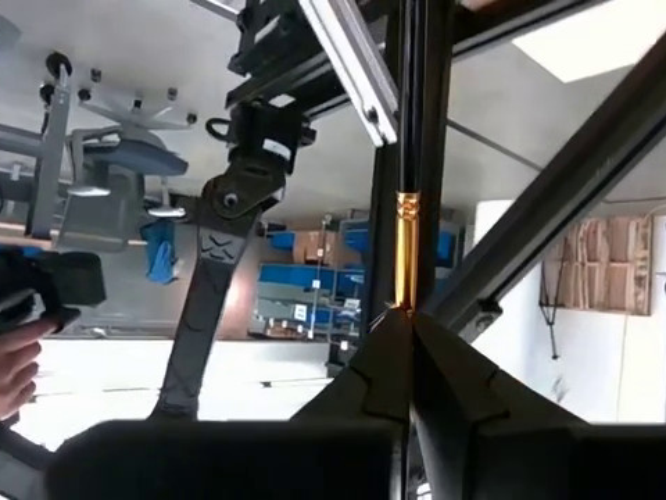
Prompt: Could you tell me how far apart pixel [448, 38] and the gold ferrule located at [407, 285] really are?
Response: 0.22 metres

